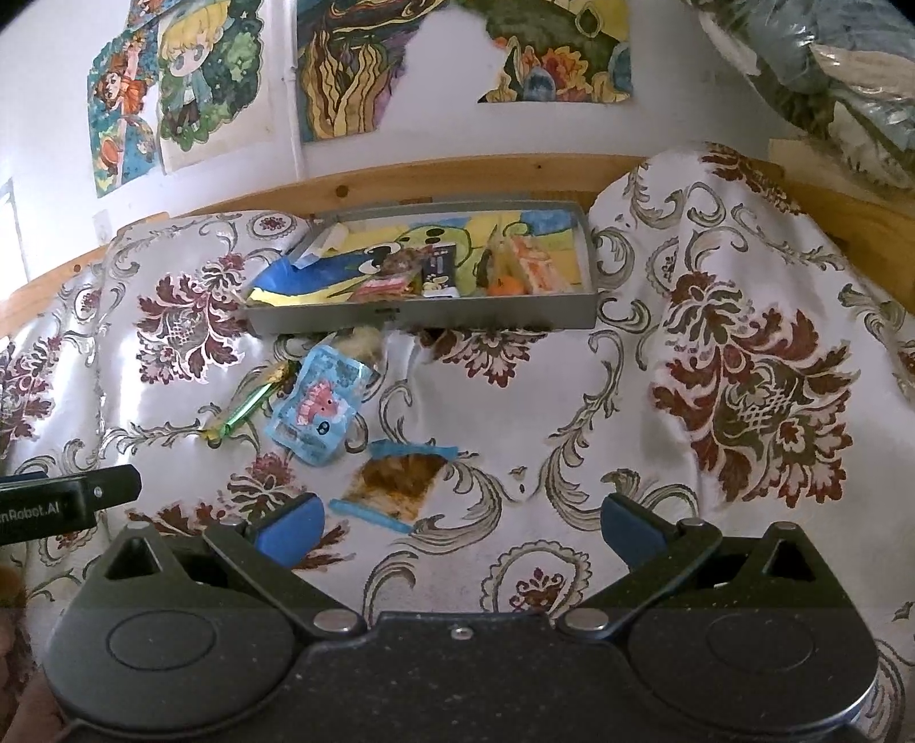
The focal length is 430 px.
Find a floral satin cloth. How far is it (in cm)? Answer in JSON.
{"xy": [744, 370], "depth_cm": 23.6}
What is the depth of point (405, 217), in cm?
56.3
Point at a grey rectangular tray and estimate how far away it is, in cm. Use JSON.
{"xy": [485, 311], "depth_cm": 36.1}
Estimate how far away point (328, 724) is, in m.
0.035
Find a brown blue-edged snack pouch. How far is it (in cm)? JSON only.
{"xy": [401, 477], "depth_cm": 29.8}
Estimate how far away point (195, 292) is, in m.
0.432
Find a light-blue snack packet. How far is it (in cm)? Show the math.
Pixel: (317, 410)
Edge pixels: (295, 454), (351, 357)
Size in the image = sqrt((351 - 295)**2 + (454 - 357)**2) = 112 px
Actual size ~ 9.0 cm
Depth = focal length * actual size / size in the image = 430 * 9.0 / 112 = 34.6 cm
